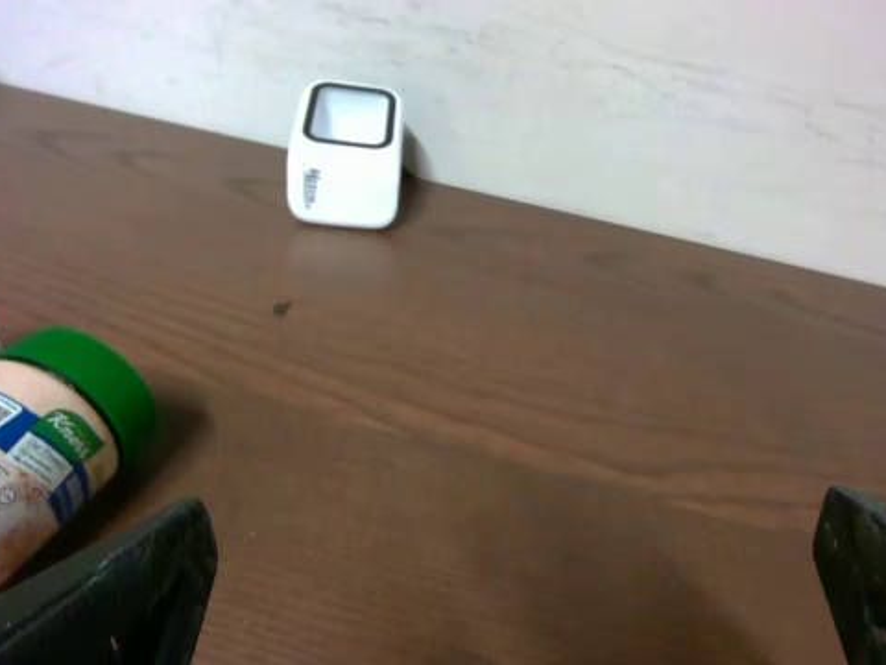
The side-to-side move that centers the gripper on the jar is 0.167 m to the left.
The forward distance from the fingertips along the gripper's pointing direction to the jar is 0.105 m.
